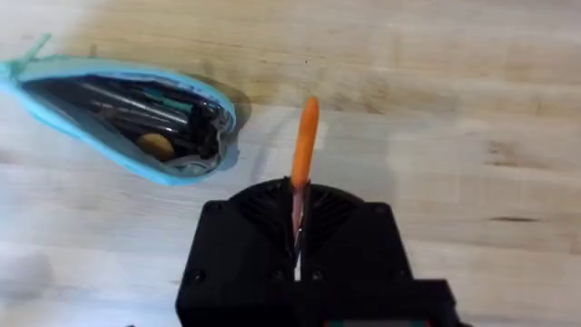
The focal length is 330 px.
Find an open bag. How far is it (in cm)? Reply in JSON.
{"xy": [136, 114], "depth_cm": 33.5}
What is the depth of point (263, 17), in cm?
36.3
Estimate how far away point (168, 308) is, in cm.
38.4
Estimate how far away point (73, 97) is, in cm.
32.6
